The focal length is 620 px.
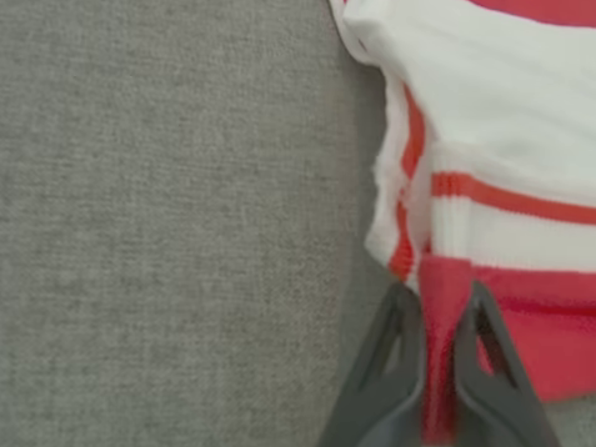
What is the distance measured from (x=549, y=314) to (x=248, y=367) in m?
0.071

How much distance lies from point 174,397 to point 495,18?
141 mm

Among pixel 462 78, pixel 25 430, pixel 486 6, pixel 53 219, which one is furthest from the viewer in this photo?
pixel 486 6

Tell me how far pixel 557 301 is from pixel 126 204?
0.100 meters

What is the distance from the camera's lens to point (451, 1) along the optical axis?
0.184m

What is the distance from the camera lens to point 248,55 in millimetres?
177

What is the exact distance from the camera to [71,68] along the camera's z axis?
162 millimetres

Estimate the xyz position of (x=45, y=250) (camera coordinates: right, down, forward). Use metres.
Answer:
(-0.050, 0.006, 0.135)

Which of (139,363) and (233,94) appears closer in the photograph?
(139,363)

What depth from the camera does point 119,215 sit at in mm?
142

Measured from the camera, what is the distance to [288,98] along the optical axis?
0.559 feet

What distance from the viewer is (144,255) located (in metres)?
0.138

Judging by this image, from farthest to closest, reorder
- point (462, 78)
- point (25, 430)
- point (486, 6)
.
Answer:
1. point (486, 6)
2. point (462, 78)
3. point (25, 430)

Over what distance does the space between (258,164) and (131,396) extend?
0.063 metres

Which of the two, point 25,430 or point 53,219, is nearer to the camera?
point 25,430

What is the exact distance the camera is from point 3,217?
0.449 ft

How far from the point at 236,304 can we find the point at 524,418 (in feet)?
0.255

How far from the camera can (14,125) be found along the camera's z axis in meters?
0.150

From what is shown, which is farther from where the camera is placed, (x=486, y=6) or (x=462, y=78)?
(x=486, y=6)

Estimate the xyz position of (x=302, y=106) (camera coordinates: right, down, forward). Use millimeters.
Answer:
(2, -31, 170)

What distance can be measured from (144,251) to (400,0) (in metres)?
0.103

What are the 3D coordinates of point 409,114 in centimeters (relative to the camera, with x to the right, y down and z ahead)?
(2.9, -2.8, 15.7)

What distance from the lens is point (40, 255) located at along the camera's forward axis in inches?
5.27
